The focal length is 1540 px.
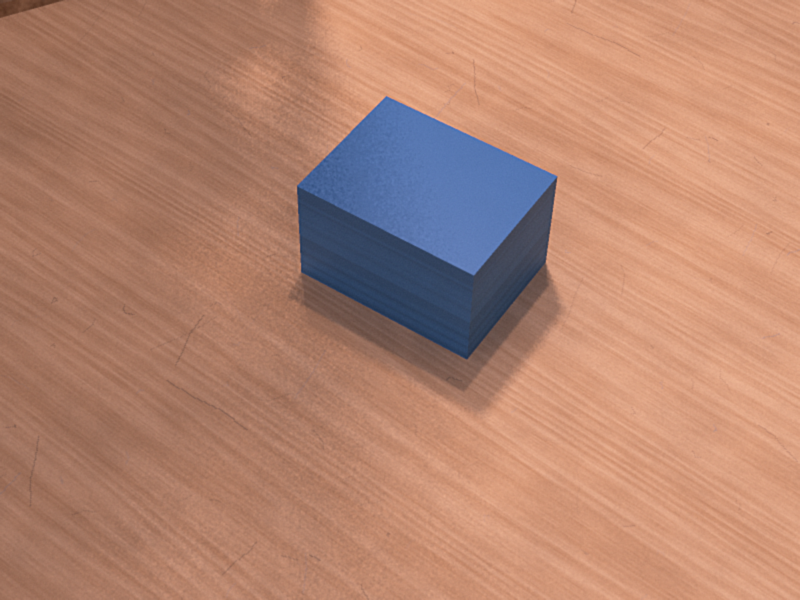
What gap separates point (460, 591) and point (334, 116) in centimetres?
17.2

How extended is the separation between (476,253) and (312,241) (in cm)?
5.3

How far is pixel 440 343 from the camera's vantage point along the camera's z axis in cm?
42.7

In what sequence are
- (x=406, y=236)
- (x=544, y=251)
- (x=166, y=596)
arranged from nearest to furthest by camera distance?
(x=166, y=596)
(x=406, y=236)
(x=544, y=251)

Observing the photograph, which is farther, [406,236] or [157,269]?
[157,269]

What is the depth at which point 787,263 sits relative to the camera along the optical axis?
449mm

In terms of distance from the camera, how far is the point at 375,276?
0.424 meters

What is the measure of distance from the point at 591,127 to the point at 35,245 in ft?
0.574

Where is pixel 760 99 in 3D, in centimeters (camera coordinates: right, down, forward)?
(11.6, -6.4, 49.4)

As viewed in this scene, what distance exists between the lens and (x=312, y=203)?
1.371 ft

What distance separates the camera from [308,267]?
440 millimetres

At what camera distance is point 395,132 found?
1.413 feet

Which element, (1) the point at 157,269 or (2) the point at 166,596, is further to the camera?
(1) the point at 157,269

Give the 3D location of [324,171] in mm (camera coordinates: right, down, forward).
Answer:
(-21, -35, 420)

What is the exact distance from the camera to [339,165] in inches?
16.61

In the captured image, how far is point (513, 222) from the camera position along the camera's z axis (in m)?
0.409

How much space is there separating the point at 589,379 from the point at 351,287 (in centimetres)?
7.2
